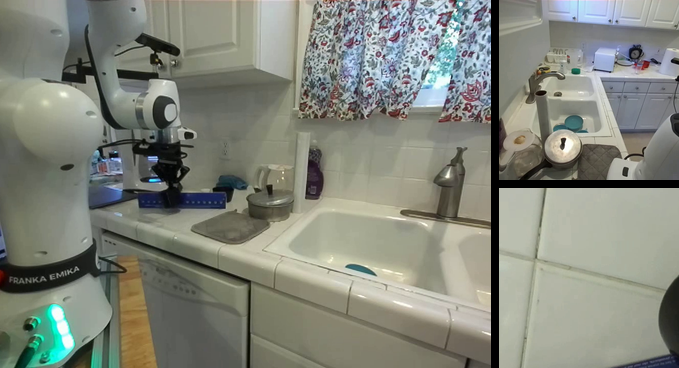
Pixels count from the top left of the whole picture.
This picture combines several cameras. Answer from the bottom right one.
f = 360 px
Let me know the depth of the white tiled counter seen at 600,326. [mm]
about 262 millimetres
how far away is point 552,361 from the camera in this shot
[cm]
about 28.0 centimetres
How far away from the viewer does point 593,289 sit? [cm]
about 24.9 centimetres
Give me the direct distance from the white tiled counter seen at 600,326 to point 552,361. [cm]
about 4.9 centimetres
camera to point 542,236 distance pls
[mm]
about 238 millimetres
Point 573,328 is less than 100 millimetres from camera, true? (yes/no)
no
